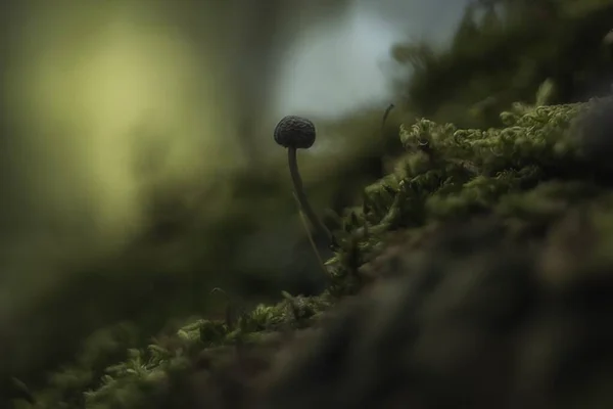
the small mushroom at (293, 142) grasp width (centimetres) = 0.5
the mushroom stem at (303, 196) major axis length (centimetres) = 1.7
